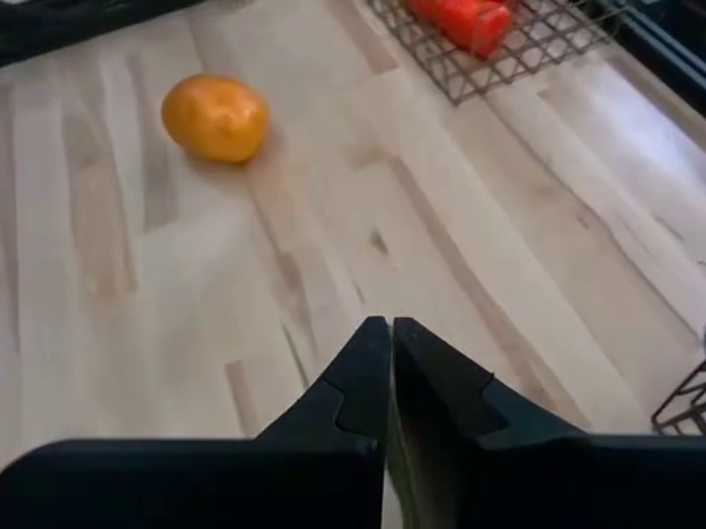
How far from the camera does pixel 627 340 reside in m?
0.291

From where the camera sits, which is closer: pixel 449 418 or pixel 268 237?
pixel 449 418

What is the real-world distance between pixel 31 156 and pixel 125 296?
0.192 metres

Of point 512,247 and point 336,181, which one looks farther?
point 336,181

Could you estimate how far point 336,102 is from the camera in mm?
421

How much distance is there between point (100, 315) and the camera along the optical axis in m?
0.337

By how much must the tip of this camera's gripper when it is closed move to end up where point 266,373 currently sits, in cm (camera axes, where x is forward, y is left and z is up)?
(19.4, 6.5, -5.1)

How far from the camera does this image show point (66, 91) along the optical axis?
46.6cm

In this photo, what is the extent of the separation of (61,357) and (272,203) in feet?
0.598

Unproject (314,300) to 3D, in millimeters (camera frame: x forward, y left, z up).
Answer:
(326, 26, -24)

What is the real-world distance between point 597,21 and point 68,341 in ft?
1.694

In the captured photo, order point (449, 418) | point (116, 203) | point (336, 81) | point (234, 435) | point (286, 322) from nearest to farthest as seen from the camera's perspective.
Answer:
point (449, 418)
point (234, 435)
point (286, 322)
point (116, 203)
point (336, 81)

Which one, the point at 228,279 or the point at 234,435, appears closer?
the point at 234,435

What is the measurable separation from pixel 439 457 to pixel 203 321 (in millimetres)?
281

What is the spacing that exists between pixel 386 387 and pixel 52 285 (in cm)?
36.0

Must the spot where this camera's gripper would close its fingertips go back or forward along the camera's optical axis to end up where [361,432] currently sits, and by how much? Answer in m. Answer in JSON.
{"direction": "back", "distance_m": 0.050}

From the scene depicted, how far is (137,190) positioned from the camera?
15.44 inches

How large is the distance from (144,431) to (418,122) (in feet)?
1.001

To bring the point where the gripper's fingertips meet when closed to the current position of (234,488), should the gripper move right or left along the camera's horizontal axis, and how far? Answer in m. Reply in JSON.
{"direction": "left", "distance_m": 0.019}

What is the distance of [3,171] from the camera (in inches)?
16.48

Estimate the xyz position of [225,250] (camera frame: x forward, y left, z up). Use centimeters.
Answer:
(35.3, 9.4, 1.0)

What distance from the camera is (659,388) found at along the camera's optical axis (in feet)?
0.904

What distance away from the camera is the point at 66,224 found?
38.2 cm

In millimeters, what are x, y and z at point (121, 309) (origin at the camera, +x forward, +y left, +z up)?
(337, 164, -32)

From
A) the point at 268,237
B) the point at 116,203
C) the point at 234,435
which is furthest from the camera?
the point at 116,203

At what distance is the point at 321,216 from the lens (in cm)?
36.0

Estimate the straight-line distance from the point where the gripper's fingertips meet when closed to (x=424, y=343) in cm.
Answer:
2.0
